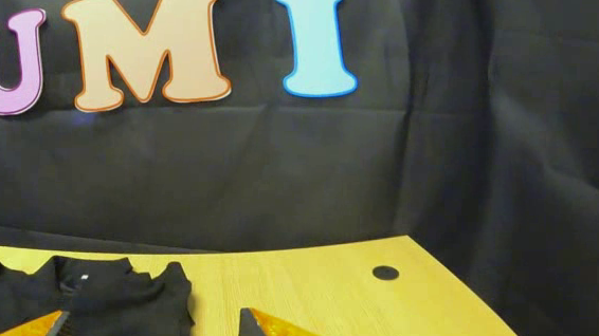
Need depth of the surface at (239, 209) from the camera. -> 76.1cm
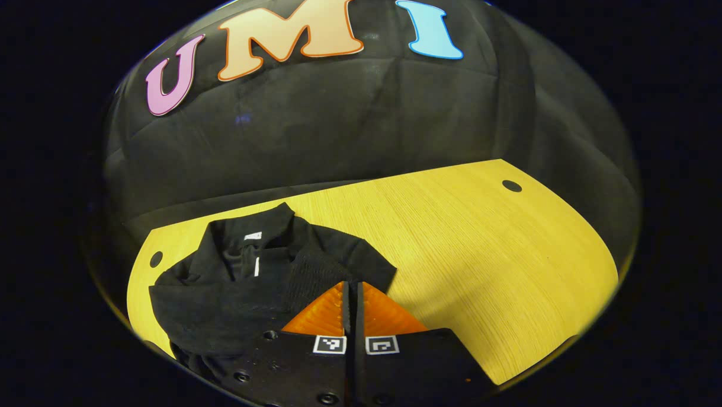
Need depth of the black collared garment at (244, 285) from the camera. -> 17.8cm
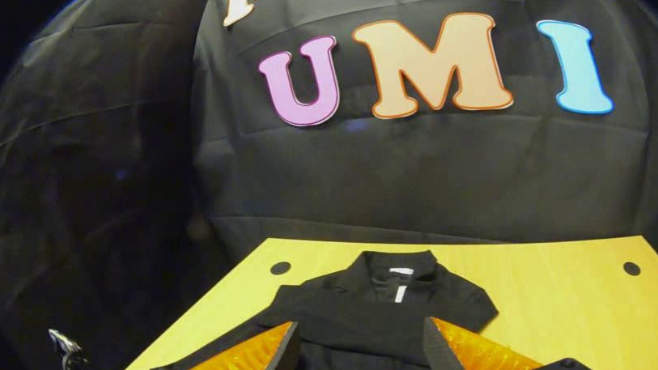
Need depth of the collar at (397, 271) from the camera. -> 46.1cm
